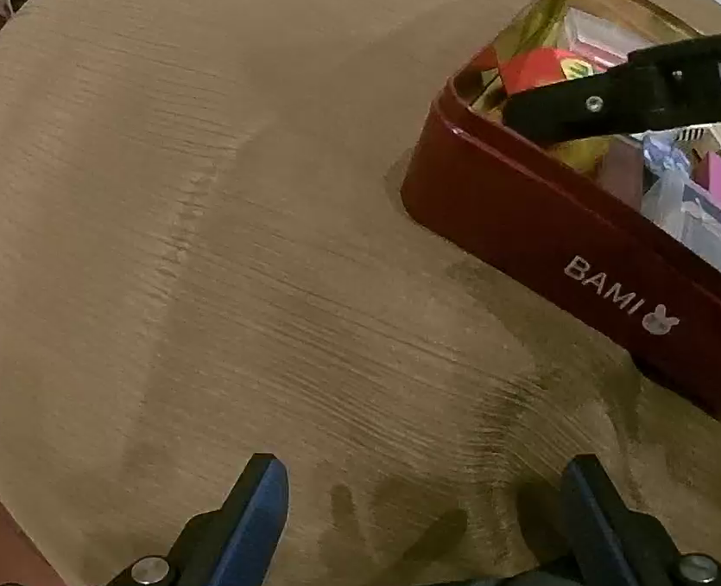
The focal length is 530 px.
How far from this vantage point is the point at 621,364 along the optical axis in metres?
0.172

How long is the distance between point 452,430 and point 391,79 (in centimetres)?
17.3

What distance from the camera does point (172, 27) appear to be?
260mm

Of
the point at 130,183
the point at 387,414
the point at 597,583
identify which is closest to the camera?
the point at 597,583

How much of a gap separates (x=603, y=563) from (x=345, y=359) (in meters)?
0.107

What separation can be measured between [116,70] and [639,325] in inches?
10.36

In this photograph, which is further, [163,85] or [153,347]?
[163,85]

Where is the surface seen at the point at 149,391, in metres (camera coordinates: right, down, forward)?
(-0.072, 0.032, 0.169)

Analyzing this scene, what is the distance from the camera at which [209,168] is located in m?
0.209

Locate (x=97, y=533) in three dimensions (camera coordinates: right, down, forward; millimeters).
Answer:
(-91, 78, 151)

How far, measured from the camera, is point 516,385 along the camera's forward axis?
16.6cm

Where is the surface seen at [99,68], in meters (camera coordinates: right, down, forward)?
(-0.137, -0.116, 0.236)

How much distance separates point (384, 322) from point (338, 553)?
75mm

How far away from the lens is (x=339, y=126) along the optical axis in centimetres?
22.3

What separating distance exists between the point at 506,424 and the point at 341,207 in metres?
0.098

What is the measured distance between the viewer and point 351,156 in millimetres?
212

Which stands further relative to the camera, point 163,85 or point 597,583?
point 163,85

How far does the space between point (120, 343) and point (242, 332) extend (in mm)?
47

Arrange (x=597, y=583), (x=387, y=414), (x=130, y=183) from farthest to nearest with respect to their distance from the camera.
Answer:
(x=130, y=183) > (x=387, y=414) > (x=597, y=583)

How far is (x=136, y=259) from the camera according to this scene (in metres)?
0.190

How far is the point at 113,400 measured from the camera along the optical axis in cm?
17.0

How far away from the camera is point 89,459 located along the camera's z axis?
0.162 m

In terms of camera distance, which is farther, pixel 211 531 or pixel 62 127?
pixel 62 127
